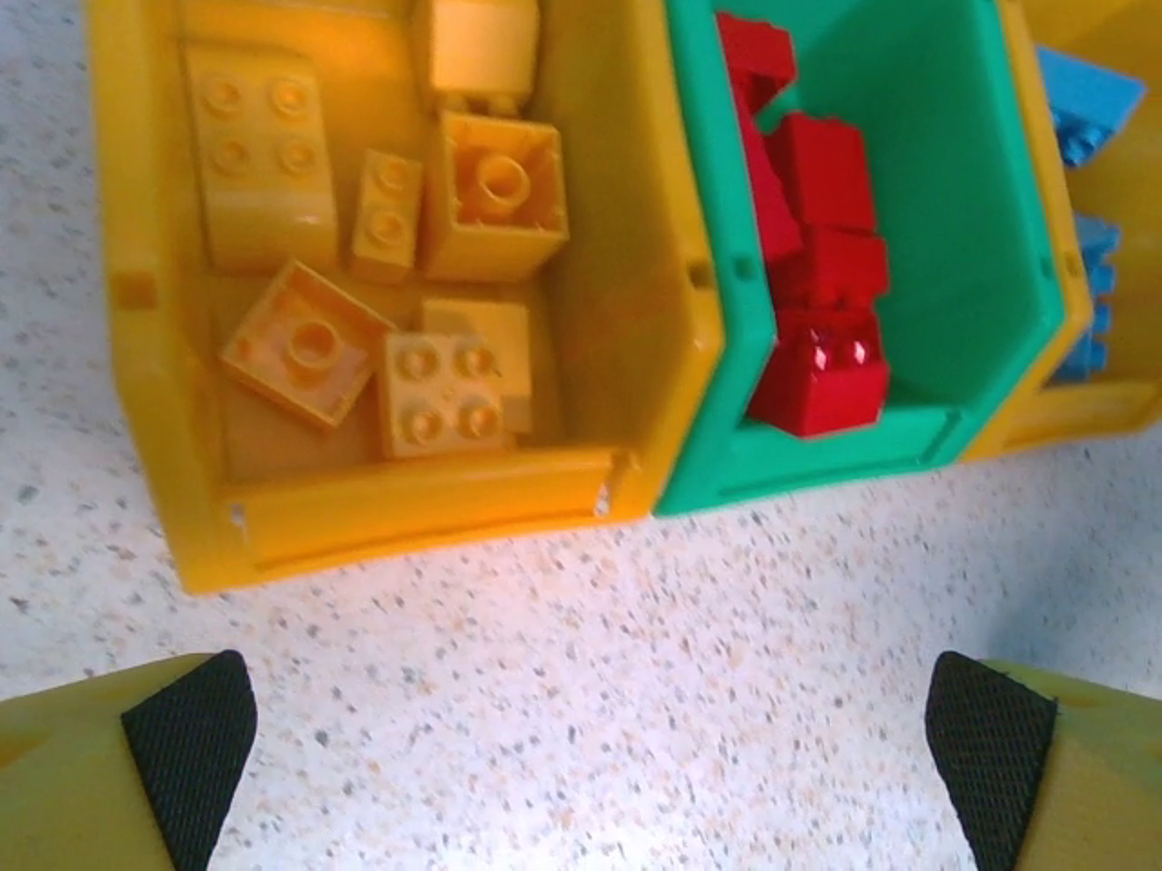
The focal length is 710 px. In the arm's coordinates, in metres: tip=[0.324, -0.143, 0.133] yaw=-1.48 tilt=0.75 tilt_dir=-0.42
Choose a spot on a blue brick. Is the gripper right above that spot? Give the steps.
Blue brick: at (1095, 100)
Going straight down, the gripper lands at: (418, 615)
Gap right in the image: about 0.228 m
Gap up in the image: about 0.184 m
Image right, in the arm's axes = (cos(yaw), sin(yaw)) = (cos(-1.48), sin(-1.48)) = (0.091, -0.996)
Image up, in the arm's axes = (-sin(yaw), cos(yaw)) = (0.996, 0.091)
Move = gap right * image right + gap up * image up = 0.228 * (0.091, -0.996) + 0.184 * (0.996, 0.091) = (0.204, -0.210) m
Target = tip + move = (0.324, -0.143) + (0.204, -0.210) = (0.528, -0.353) m
Length of the move = sqrt(0.204^2 + (-0.210)^2) = 0.293 m
Lined up (within 0.02 m)? 0.293 >= 0.02, so no
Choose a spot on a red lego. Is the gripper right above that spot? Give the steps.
Red lego: at (817, 155)
Going straight down, the gripper lands at: (418, 615)
Gap right in the image: about 0.121 m
Gap up in the image: about 0.152 m
Image right, in the arm's axes = (cos(yaw), sin(yaw)) = (cos(-1.48), sin(-1.48)) = (0.091, -0.996)
Image up, in the arm's axes = (-sin(yaw), cos(yaw)) = (0.996, 0.091)
Move = gap right * image right + gap up * image up = 0.121 * (0.091, -0.996) + 0.152 * (0.996, 0.091) = (0.162, -0.107) m
Target = tip + move = (0.324, -0.143) + (0.162, -0.107) = (0.486, -0.250) m
Length of the move = sqrt(0.162^2 + (-0.107)^2) = 0.194 m
Lined up (within 0.02 m)? 0.194 >= 0.02, so no
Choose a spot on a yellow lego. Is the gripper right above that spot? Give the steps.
Yellow lego: at (264, 162)
Going straight down, the gripper lands at: (418, 615)
Gap right in the image: about -0.050 m
Gap up in the image: about 0.118 m
Image right, in the arm's axes = (cos(yaw), sin(yaw)) = (cos(-1.48), sin(-1.48)) = (0.091, -0.996)
Image up, in the arm's axes = (-sin(yaw), cos(yaw)) = (0.996, 0.091)
Move = gap right * image right + gap up * image up = -0.050 * (0.091, -0.996) + 0.118 * (0.996, 0.091) = (0.113, 0.061) m
Target = tip + move = (0.324, -0.143) + (0.113, 0.061) = (0.437, -0.082) m
Length of the move = sqrt(0.113^2 + 0.061^2) = 0.128 m
Lined up (within 0.02 m)? 0.128 >= 0.02, so no
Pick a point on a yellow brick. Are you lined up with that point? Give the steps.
Yellow brick: at (502, 322)
Going straight down, the gripper lands at: (418, 615)
Gap right in the image: about 0.017 m
Gap up in the image: about 0.084 m
Image right, in the arm's axes = (cos(yaw), sin(yaw)) = (cos(-1.48), sin(-1.48)) = (0.091, -0.996)
Image up, in the arm's axes = (-sin(yaw), cos(yaw)) = (0.996, 0.091)
Move = gap right * image right + gap up * image up = 0.017 * (0.091, -0.996) + 0.084 * (0.996, 0.091) = (0.085, -0.009) m
Target = tip + move = (0.324, -0.143) + (0.085, -0.009) = (0.409, -0.152) m
Length of the move = sqrt(0.085^2 + (-0.009)^2) = 0.085 m
Lined up (within 0.02 m)? 0.085 >= 0.02, so no
